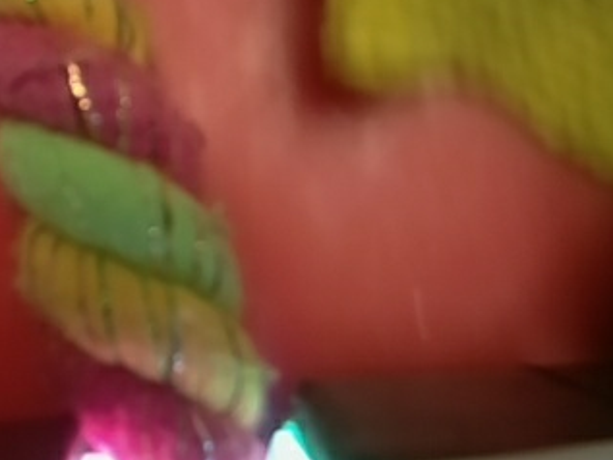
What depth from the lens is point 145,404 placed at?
64mm

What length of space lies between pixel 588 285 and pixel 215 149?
4.8cm

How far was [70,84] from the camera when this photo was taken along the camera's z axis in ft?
0.207

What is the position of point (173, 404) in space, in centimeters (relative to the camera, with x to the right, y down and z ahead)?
(-1.3, 1.8, 6.4)

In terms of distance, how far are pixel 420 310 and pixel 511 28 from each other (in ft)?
0.110

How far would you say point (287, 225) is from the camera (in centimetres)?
7.6

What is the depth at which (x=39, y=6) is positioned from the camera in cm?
6.3

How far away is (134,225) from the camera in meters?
0.064

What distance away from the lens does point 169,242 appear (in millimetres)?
64

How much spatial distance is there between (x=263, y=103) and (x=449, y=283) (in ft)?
0.101

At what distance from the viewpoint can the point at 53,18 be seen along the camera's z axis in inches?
2.50

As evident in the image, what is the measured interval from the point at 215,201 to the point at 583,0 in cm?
4.6

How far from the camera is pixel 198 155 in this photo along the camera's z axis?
74 millimetres

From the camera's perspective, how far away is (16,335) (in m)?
0.071

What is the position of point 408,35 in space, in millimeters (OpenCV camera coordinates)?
(11, -22, 73)

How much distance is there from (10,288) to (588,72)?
7.1 centimetres

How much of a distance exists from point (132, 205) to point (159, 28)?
0.077ft

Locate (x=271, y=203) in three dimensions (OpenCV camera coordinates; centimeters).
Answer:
(-0.4, -0.3, 7.6)
